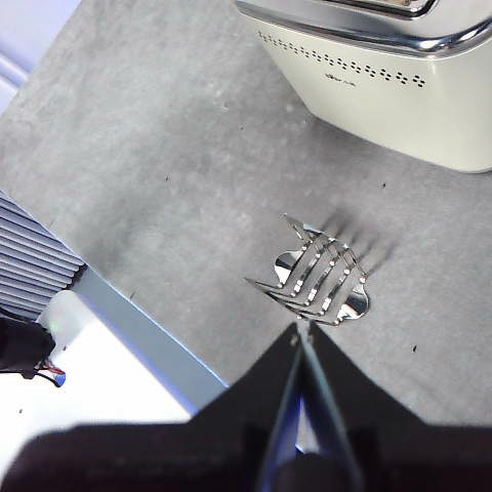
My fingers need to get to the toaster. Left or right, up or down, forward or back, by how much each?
Right by 0.095m, up by 0.061m and forward by 0.218m.
